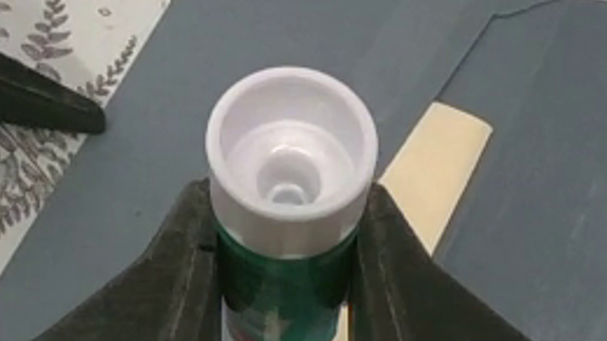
The small white cap at (292, 141) measures 19 mm across.
Seen from the camera, of the small white cap at (292, 141) and the envelope the further one is the envelope.
The segment joining the envelope at (407, 19) and the small white cap at (292, 141) has a length of 161 mm.
